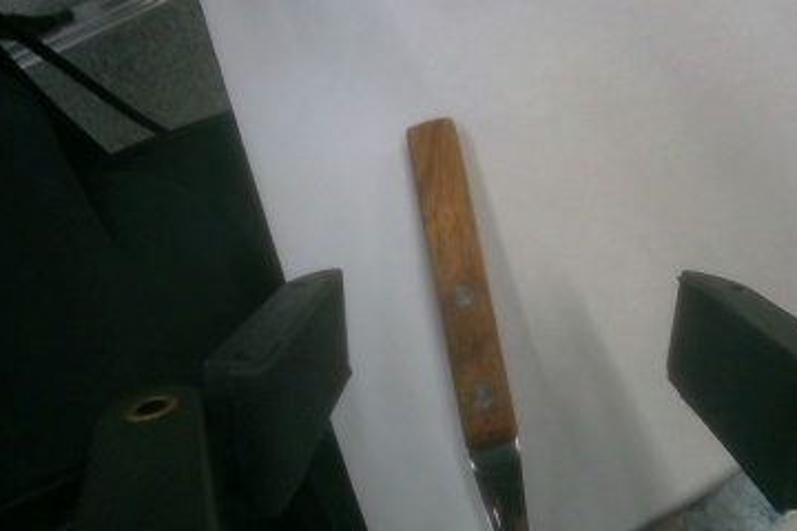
Q: depth from camera for the handle at [479, 375]
a: 12 cm
b: 23 cm
A: a
